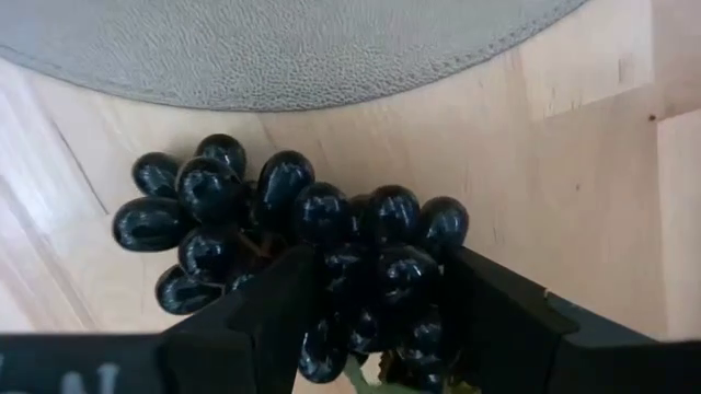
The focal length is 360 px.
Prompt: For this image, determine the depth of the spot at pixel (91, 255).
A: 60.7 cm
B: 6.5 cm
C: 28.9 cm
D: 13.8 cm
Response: D

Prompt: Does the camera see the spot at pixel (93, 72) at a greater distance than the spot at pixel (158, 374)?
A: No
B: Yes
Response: B

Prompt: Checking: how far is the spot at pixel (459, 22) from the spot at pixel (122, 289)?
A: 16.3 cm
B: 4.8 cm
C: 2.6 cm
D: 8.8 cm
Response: A

